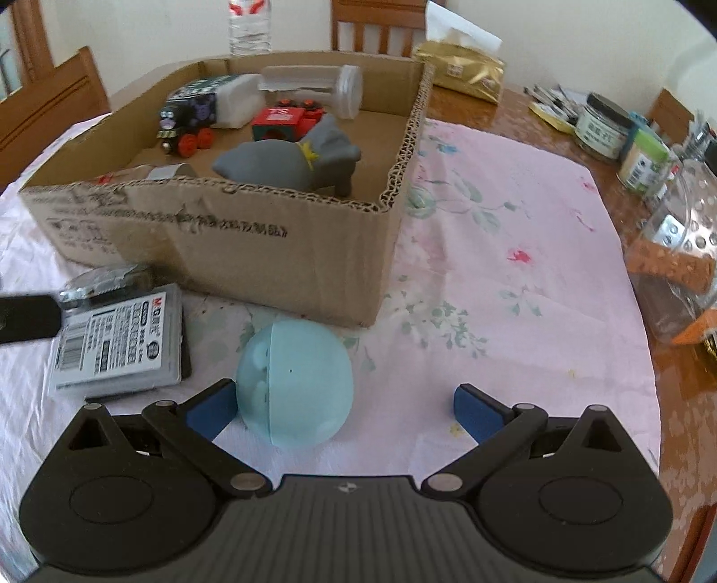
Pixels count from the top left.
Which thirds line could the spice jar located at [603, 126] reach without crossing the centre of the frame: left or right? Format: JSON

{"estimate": "right"}

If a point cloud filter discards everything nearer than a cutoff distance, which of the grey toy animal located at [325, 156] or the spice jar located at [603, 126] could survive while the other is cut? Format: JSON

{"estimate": "the spice jar"}

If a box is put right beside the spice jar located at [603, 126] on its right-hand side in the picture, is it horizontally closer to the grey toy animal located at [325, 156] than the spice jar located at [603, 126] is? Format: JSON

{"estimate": "no"}

